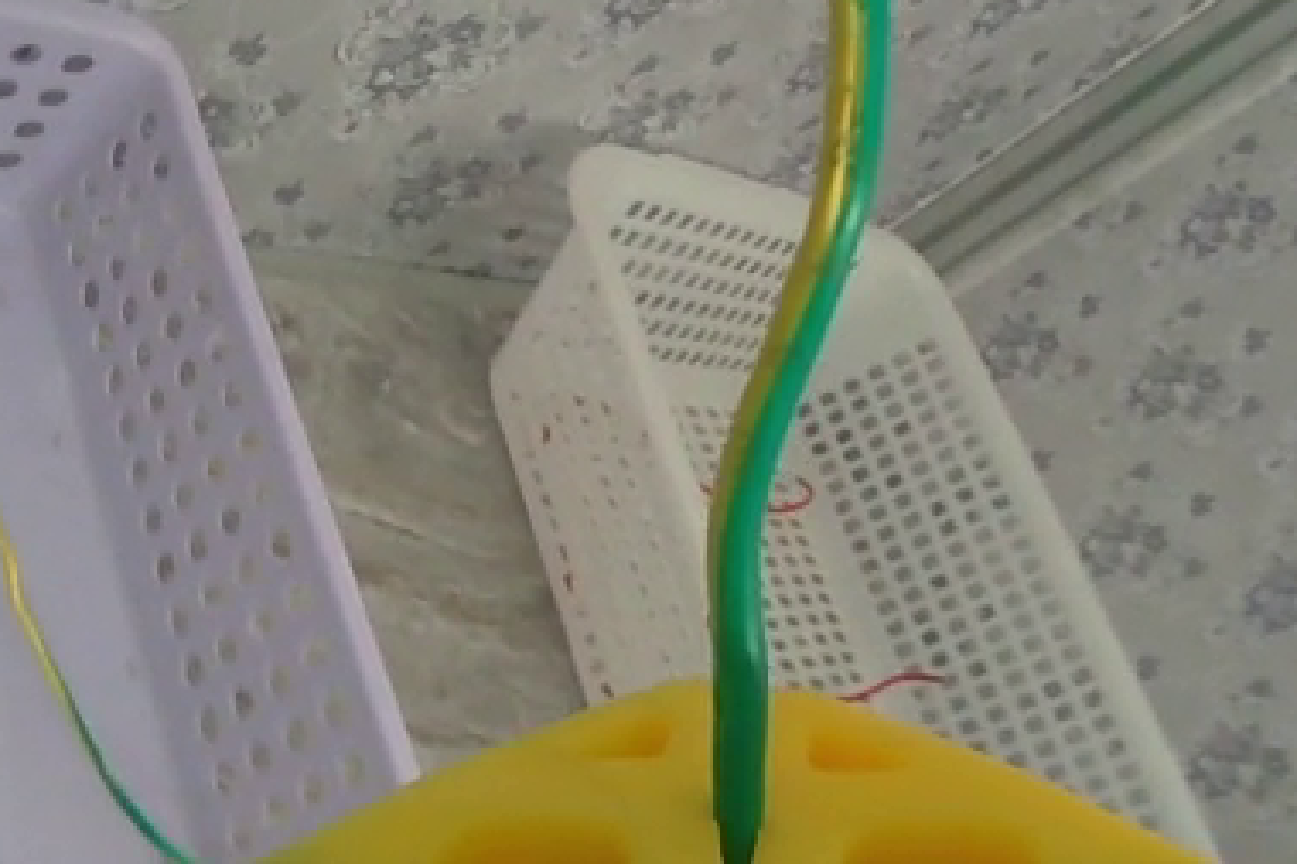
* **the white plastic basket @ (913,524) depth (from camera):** 632mm
